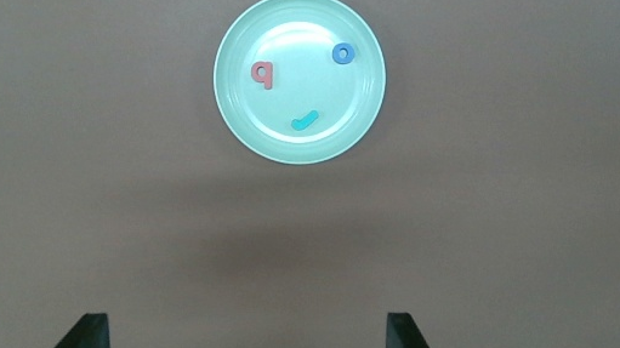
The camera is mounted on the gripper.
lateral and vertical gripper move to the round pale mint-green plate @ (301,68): Right: 3.6 centimeters / up: 11.9 centimeters
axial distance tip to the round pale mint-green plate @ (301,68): 40.8 centimeters
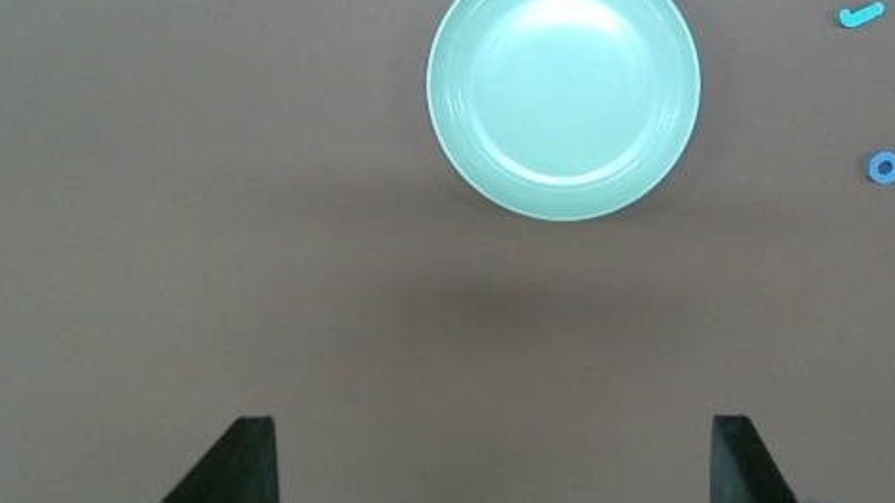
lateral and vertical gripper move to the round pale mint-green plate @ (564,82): Right: 2.6 centimeters / up: 8.0 centimeters
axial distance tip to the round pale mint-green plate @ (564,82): 39.9 centimeters
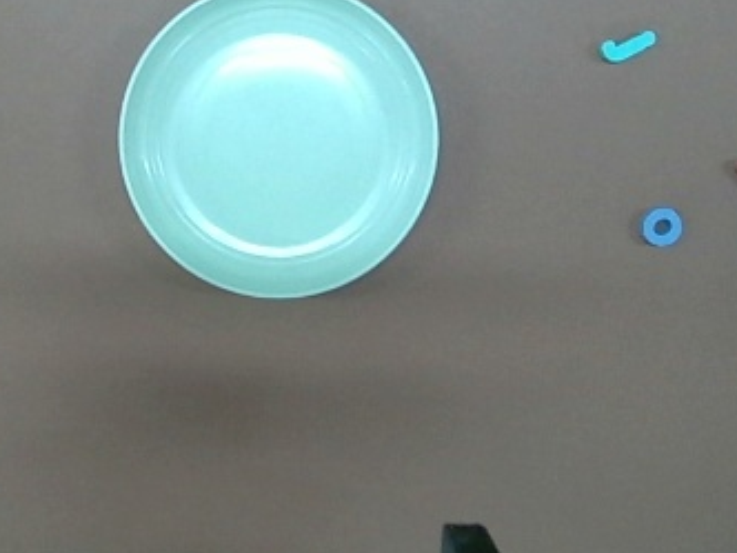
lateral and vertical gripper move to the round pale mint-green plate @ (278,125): Right: 3.1 centimeters / up: 8.7 centimeters
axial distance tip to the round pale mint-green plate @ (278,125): 39.7 centimeters
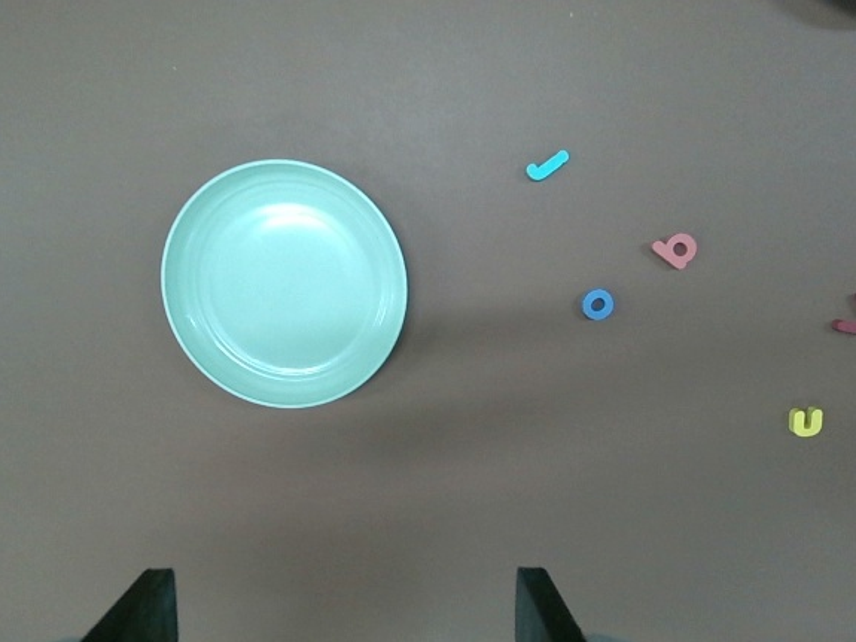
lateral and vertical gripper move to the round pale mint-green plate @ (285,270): Left: 7.2 centimeters / up: 11.0 centimeters
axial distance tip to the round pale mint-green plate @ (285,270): 32.1 centimeters
